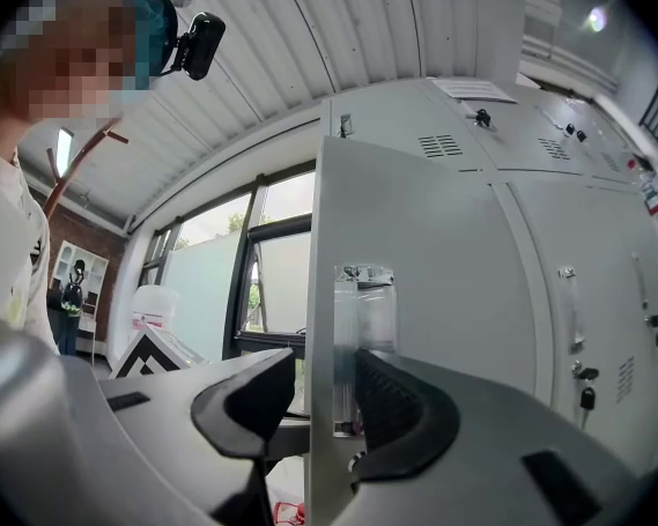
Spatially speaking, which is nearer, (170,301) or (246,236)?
(170,301)

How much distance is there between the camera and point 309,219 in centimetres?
121.0

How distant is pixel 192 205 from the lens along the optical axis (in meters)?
1.92

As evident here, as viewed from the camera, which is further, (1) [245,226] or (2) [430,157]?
(1) [245,226]

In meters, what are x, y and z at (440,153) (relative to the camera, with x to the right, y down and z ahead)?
(0.191, -0.188, 0.244)

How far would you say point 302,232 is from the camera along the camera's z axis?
4.216 ft

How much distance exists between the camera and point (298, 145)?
132.4 centimetres

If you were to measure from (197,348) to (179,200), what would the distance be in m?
1.86

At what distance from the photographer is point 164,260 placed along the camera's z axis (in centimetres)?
192.7

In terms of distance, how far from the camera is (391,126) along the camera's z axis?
0.30 metres

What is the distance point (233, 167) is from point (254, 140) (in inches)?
13.78

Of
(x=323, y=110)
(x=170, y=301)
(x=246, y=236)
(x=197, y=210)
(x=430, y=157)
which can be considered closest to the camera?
(x=430, y=157)

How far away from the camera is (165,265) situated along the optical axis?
1.88 m

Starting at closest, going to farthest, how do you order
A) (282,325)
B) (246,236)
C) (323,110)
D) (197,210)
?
(323,110) → (282,325) → (246,236) → (197,210)

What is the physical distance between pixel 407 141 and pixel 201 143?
2.20 m

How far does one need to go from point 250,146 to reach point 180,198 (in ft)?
4.15

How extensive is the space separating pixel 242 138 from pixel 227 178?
46.9 centimetres

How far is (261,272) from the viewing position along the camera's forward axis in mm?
1354

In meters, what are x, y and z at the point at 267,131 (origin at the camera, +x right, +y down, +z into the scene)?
(-0.524, -1.144, 1.258)

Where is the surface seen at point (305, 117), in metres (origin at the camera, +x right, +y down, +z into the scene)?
(-0.181, -1.181, 1.172)

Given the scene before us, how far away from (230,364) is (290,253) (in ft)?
4.17

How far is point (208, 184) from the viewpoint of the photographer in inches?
64.25

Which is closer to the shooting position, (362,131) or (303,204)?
(362,131)
